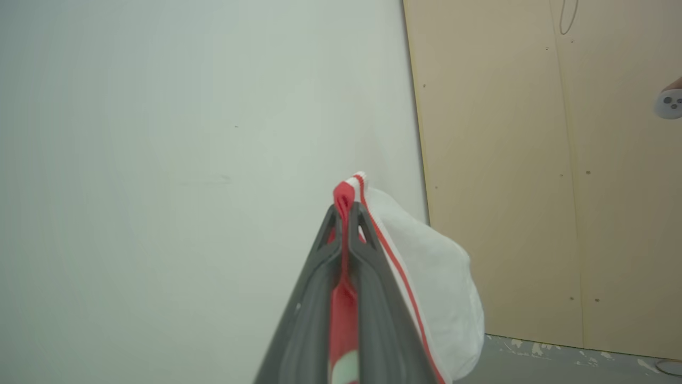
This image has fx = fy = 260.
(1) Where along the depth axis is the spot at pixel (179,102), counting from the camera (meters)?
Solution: 0.386 m
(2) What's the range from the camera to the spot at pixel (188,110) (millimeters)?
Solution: 389 mm
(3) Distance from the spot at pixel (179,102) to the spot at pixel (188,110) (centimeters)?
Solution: 1.7 cm
